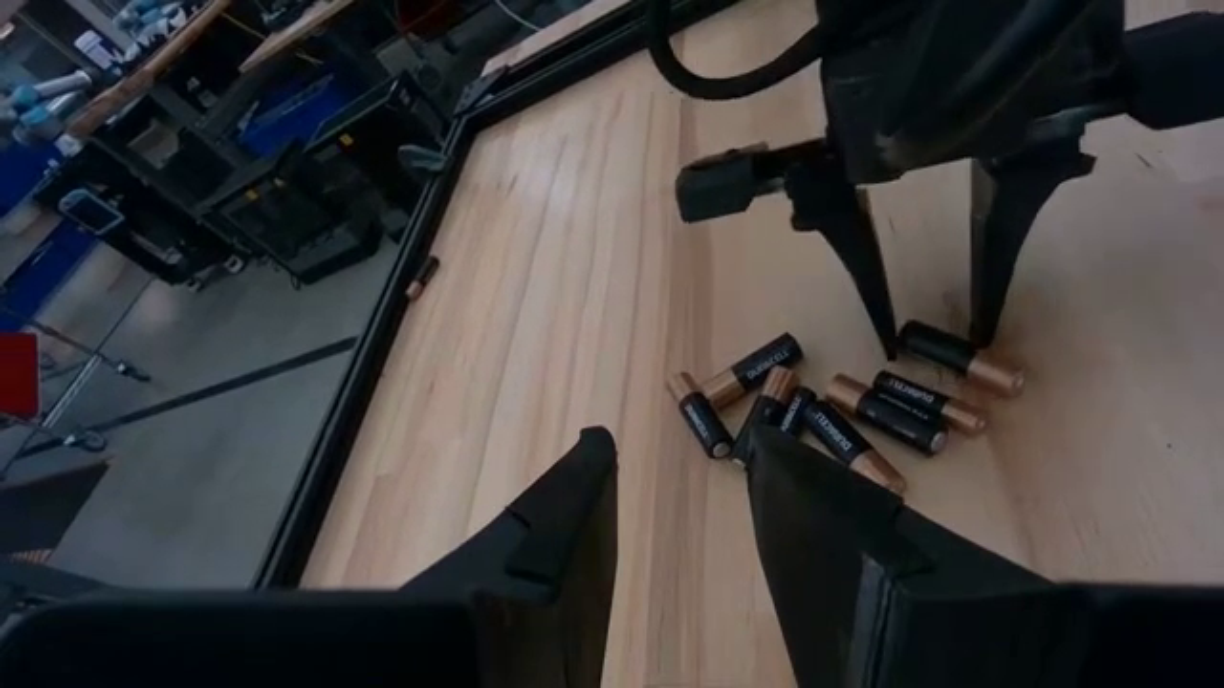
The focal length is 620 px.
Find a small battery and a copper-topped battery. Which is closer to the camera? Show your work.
Small battery: at (848, 392), depth ≈ 25.9 cm
Copper-topped battery: at (741, 379), depth ≈ 29.1 cm
Depths: 25.9 < 29.1
Closer: small battery
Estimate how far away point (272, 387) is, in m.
2.497
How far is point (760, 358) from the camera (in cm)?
29.0
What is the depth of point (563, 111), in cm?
59.0
